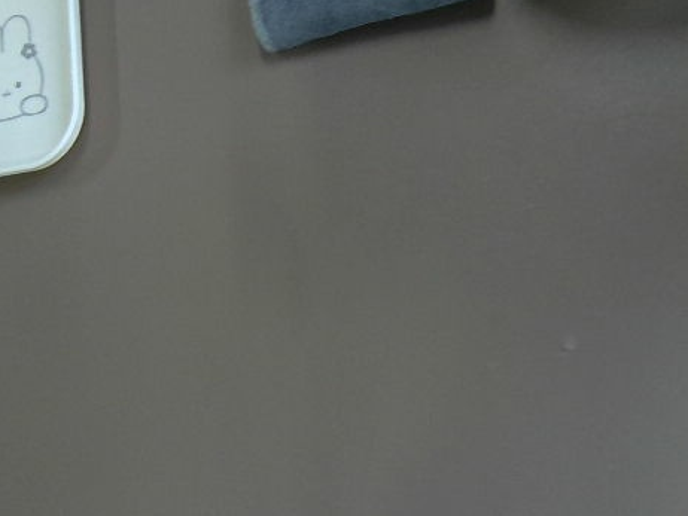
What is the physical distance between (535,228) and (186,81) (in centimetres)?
20.5

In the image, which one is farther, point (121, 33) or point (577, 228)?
point (121, 33)

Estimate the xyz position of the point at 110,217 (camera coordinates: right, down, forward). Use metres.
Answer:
(-0.130, -0.022, 0.390)

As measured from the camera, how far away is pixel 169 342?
0.371 metres

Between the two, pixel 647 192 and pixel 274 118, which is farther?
pixel 274 118

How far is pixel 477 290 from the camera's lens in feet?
1.071

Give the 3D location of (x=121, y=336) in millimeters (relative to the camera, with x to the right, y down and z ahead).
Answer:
(-121, 43, 380)

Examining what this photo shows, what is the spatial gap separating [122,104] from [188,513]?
22.7 centimetres

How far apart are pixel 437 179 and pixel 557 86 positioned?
0.071m

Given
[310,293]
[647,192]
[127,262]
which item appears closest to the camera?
[647,192]

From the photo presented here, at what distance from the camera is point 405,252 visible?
338 millimetres

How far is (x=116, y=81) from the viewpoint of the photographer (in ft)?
1.306

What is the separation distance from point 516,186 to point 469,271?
0.046 metres

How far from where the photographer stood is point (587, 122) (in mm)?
320

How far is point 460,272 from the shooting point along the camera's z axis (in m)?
0.329

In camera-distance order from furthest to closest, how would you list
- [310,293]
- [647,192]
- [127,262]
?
[127,262], [310,293], [647,192]

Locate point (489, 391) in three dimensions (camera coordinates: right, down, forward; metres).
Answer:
(0.068, 0.063, 0.319)

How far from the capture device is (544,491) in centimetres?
30.7

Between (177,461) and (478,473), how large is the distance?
0.157m

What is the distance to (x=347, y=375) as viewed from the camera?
0.340 meters

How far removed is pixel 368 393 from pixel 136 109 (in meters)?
0.205

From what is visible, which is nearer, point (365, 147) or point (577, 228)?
point (577, 228)

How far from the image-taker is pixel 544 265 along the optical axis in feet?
1.046
